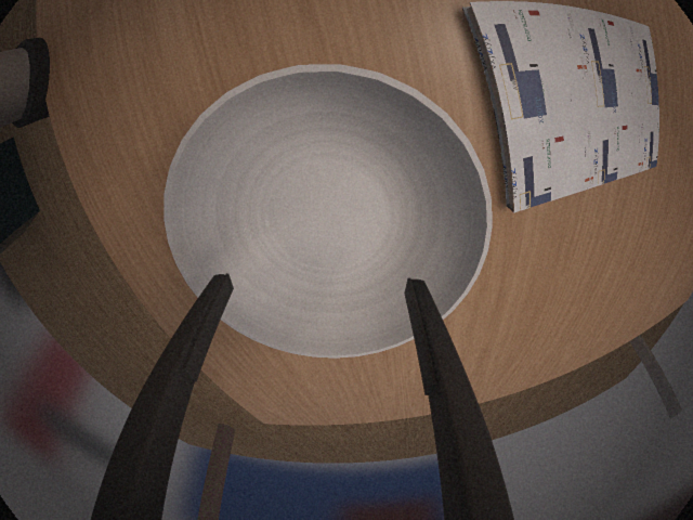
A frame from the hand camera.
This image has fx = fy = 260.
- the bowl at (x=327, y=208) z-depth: 15.7 cm.
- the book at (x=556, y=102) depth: 10.0 cm.
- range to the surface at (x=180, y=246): 12.8 cm.
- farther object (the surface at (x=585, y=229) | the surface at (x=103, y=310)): The surface at (x=103, y=310).
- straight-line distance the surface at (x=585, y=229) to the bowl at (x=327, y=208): 22.4 cm.
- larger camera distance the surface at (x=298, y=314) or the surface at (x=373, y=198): The surface at (x=298, y=314).
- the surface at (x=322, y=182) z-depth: 14.7 cm.
